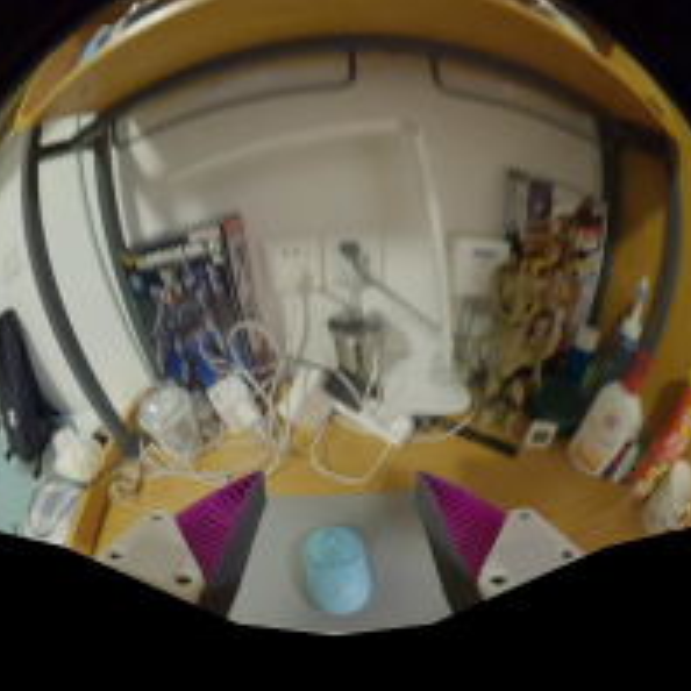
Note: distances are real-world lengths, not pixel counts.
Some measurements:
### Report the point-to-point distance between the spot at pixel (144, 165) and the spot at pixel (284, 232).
That's roughly 11.1 inches.

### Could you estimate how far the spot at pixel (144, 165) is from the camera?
Approximately 13.8 inches.

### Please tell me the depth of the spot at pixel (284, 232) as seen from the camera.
The depth is 17.1 inches.

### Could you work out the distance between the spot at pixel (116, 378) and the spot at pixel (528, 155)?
About 37.3 inches apart.

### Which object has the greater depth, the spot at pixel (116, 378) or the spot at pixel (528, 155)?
The spot at pixel (116, 378), I'd say.

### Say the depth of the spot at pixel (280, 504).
Somewhere near 13.6 inches.

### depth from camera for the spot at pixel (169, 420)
Close to 14.7 inches.

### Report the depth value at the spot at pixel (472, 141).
Depth: 13.7 inches.

